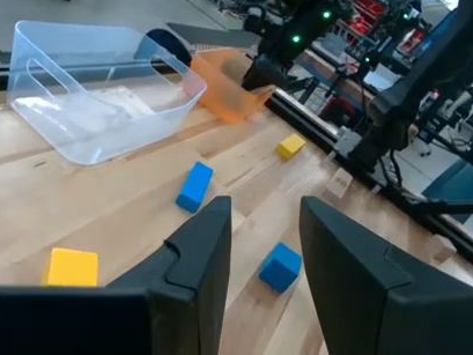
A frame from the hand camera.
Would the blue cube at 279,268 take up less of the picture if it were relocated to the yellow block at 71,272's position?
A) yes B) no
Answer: B) no
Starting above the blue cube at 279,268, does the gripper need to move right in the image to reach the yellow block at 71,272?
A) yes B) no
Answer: B) no
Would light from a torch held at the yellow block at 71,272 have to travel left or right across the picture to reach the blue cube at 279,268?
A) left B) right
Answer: B) right
